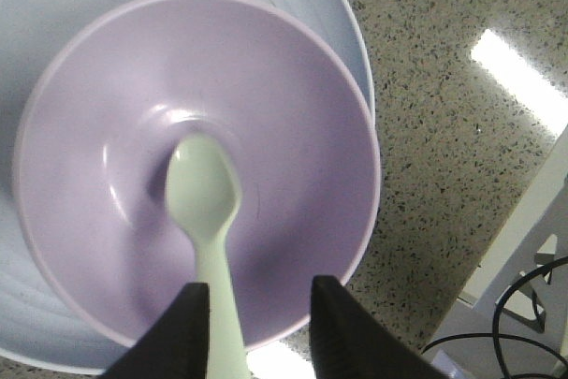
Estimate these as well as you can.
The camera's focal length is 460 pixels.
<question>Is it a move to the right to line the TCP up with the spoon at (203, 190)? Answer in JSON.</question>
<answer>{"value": false}</answer>
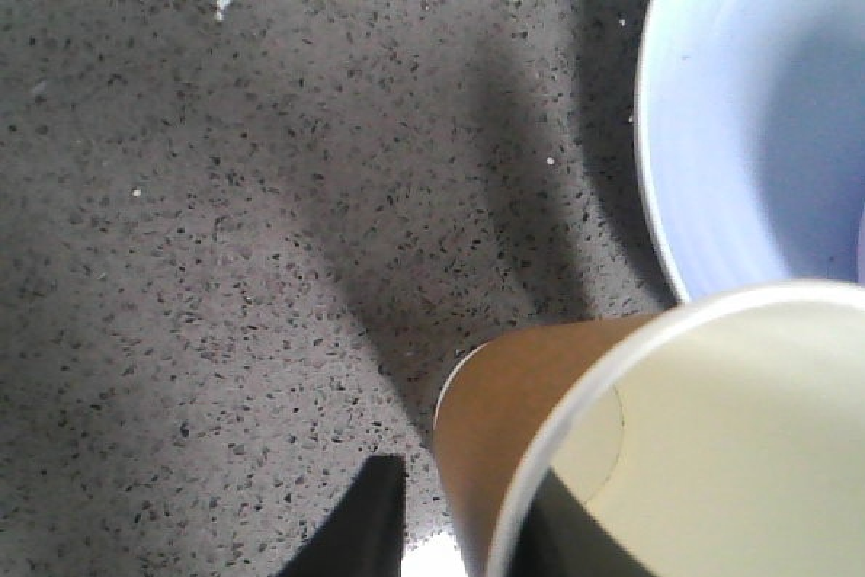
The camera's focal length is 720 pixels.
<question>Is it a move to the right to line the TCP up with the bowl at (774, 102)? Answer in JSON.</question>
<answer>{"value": true}</answer>
